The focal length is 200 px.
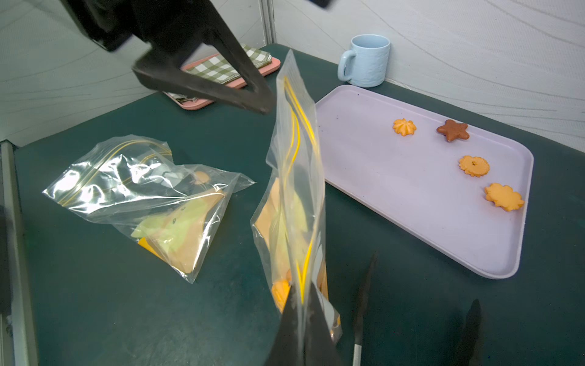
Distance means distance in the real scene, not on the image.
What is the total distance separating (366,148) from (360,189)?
9.5 cm

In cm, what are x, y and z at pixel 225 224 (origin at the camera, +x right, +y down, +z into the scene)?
(-10.9, 6.2, 29.9)

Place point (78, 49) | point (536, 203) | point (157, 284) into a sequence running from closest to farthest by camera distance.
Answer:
point (157, 284) → point (536, 203) → point (78, 49)

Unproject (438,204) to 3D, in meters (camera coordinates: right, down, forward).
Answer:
(0.204, 0.036, 0.304)

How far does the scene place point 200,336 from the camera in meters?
0.215

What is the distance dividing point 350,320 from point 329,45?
67.4 cm

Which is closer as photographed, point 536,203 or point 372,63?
point 536,203

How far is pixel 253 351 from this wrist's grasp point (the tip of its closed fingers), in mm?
164

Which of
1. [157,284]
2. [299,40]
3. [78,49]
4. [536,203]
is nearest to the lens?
[157,284]

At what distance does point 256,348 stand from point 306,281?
18.1 centimetres

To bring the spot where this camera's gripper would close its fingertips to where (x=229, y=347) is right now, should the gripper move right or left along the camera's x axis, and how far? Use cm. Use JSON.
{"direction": "left", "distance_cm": 7.3}

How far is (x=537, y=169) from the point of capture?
345 mm

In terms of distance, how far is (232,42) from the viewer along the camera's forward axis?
0.453 ft

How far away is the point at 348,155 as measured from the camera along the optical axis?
375 mm

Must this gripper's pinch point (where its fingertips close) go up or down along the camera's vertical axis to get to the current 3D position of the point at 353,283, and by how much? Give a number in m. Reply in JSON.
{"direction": "down", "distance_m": 0.065}

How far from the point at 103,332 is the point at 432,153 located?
51.4cm

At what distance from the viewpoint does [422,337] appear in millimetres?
209

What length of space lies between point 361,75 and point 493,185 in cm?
35.1

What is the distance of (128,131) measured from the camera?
444 millimetres

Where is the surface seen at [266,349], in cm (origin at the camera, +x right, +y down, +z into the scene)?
(-3.4, 16.0, 20.6)

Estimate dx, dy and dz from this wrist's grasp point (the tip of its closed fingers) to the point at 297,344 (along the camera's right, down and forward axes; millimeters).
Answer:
(-2, -2, -31)

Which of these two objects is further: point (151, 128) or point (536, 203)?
point (151, 128)

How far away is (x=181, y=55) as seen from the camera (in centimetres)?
13.0

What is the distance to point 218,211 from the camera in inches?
11.75

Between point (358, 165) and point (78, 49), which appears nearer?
point (358, 165)

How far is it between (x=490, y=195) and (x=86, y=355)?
1.720 feet

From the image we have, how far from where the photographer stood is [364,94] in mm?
506
